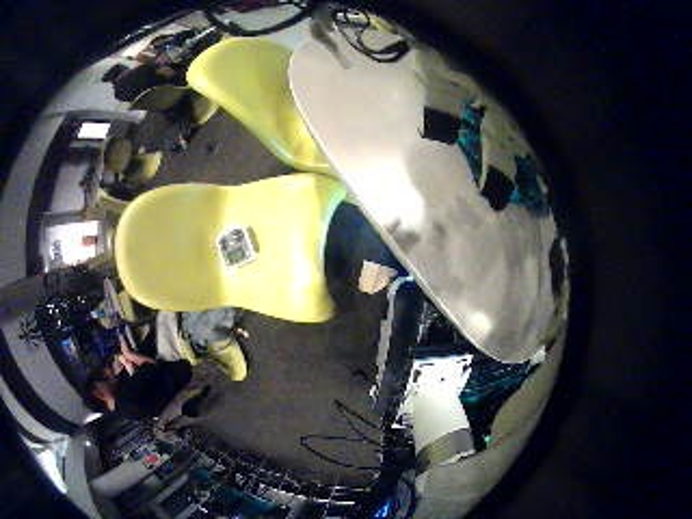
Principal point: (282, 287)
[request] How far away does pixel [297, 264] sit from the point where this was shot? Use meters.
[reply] 0.530 m.
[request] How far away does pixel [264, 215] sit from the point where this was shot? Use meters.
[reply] 0.546 m.
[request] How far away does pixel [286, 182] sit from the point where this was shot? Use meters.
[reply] 0.479 m.
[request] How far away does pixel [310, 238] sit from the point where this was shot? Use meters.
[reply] 0.498 m.
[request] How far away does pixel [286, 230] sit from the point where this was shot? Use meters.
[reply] 0.524 m.
